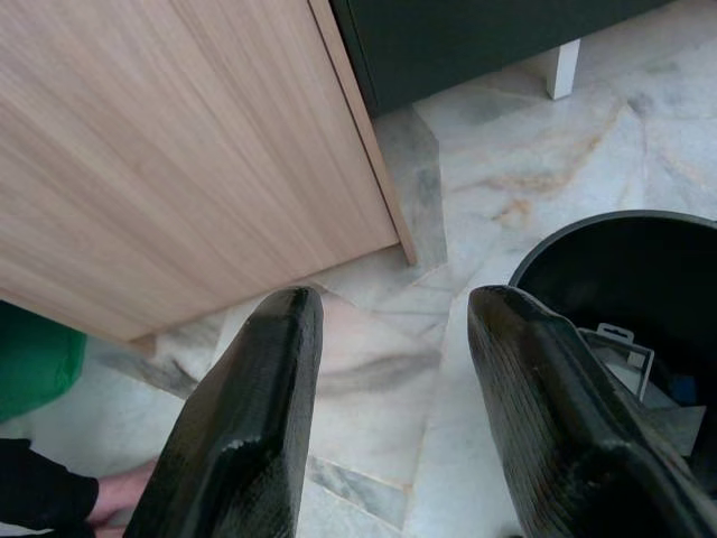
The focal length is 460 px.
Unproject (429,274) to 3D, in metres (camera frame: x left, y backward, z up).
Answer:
(-0.118, -0.797, -0.013)

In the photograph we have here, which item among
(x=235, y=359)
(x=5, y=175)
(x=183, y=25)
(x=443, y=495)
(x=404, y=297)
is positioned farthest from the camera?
(x=404, y=297)

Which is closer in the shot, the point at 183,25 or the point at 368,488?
the point at 183,25

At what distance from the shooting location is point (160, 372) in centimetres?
85.1

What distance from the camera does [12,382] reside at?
82.2 centimetres

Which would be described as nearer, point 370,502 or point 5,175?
point 5,175

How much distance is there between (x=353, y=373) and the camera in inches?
29.66

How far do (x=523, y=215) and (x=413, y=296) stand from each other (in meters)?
0.241

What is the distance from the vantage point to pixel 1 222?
0.512 m

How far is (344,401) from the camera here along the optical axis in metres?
0.737

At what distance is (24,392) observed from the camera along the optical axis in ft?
2.767

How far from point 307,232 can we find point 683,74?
767 millimetres

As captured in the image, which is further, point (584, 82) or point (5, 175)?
point (584, 82)

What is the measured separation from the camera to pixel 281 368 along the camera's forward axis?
0.216 ft

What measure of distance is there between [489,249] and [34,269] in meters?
0.677

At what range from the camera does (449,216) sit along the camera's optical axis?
835mm

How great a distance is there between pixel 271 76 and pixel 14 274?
0.437m

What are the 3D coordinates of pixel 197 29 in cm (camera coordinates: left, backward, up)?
(14.0, -38.6, 20.2)

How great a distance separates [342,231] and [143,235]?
0.267 meters

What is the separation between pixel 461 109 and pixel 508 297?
920 millimetres

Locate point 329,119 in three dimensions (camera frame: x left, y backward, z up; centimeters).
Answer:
(3.5, -49.4, 16.0)

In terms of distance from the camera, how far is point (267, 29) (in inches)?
15.70

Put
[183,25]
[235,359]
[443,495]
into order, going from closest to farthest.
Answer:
[235,359]
[183,25]
[443,495]
